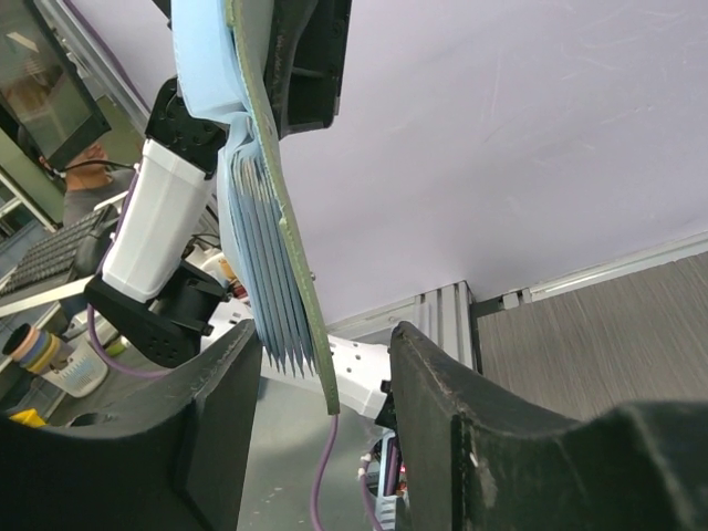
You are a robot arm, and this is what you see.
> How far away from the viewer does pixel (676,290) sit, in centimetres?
58.2 centimetres.
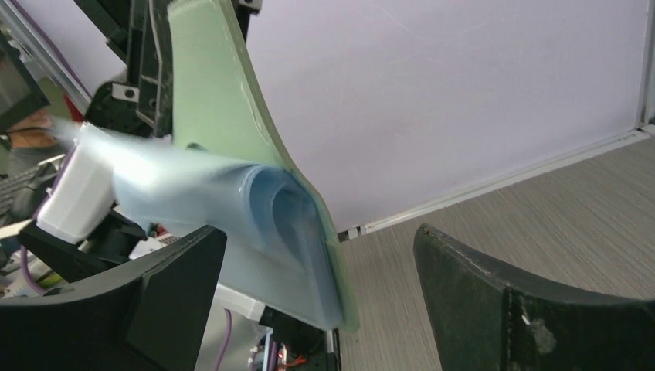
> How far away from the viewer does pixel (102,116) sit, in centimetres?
30.8 centimetres.
